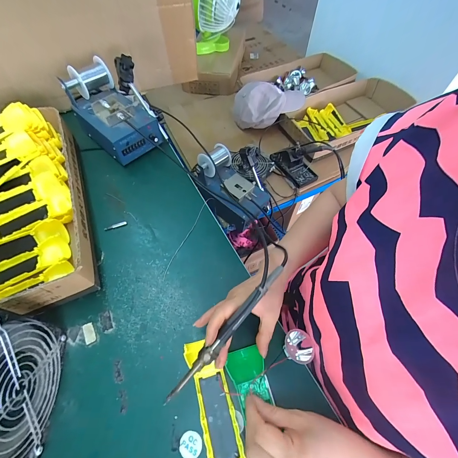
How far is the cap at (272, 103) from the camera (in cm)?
86.9
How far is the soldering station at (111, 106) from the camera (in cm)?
55.7
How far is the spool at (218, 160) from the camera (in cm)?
65.9
